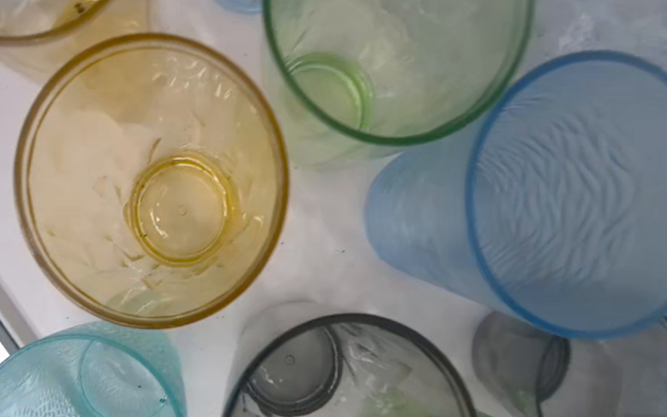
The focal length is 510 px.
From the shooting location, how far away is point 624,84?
0.606 feet

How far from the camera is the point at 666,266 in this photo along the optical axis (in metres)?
0.19

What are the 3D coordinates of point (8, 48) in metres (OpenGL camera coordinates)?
(-0.097, 0.045, -0.141)

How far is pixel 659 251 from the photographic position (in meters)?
0.19

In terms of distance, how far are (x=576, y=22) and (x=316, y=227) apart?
0.19 metres

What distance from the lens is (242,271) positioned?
6.16 inches

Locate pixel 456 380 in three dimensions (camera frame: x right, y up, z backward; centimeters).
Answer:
(3.6, -5.0, -16.2)

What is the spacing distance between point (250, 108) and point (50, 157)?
6.7 cm

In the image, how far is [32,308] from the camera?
0.855 ft

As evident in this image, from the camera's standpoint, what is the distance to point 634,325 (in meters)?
0.18

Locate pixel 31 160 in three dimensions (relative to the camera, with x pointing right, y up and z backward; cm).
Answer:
(-9.2, 1.4, -14.2)

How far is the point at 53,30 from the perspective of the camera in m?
0.14

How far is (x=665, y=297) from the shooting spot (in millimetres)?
183

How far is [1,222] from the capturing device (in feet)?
0.86
